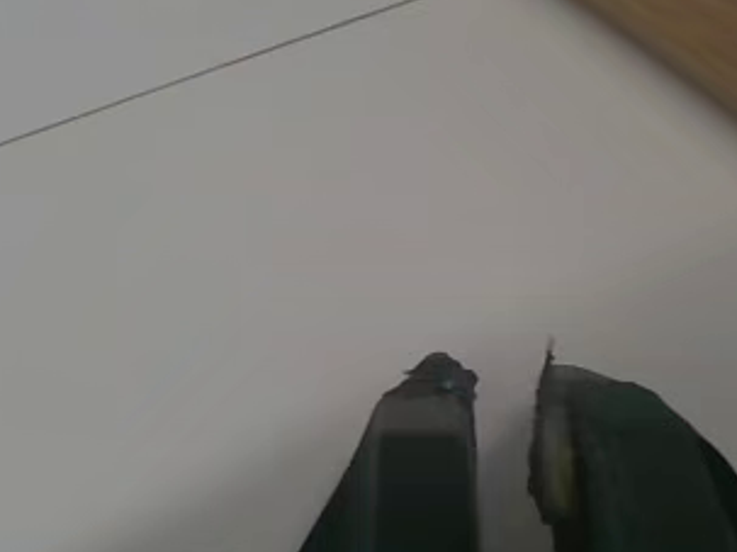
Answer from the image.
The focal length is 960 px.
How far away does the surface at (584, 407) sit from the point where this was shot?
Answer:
About 3 in.
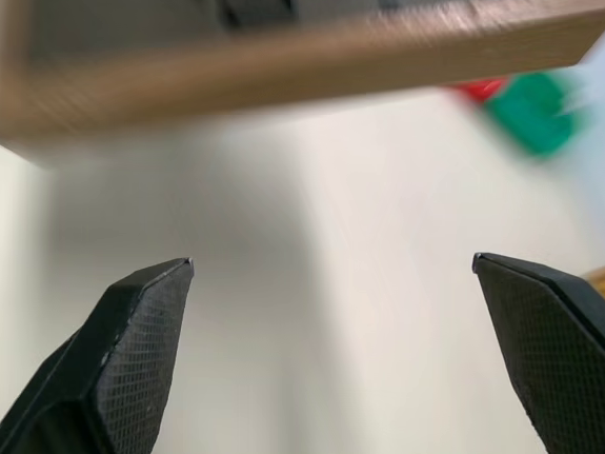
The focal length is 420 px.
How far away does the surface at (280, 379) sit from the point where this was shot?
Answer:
About 7 in.
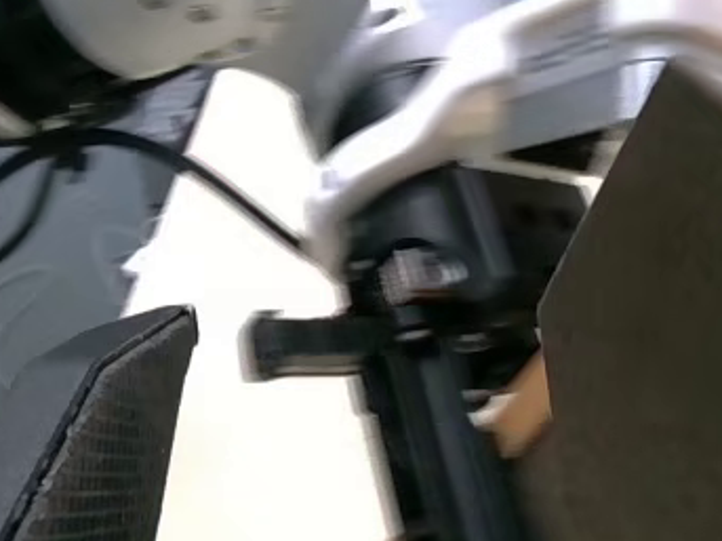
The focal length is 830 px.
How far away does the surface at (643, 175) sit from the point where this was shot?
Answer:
About 3 in.
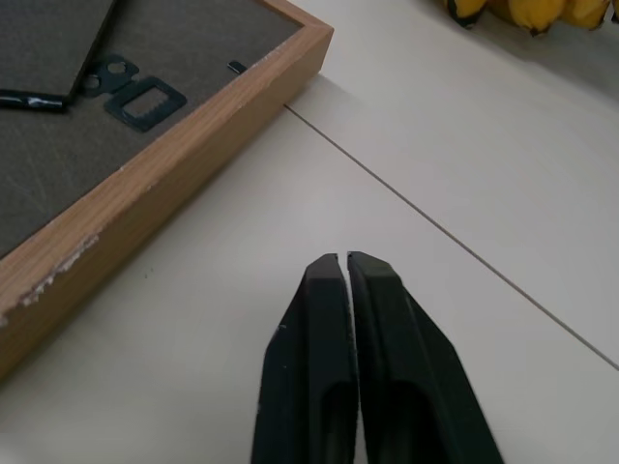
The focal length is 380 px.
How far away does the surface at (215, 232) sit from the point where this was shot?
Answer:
About 5 in.
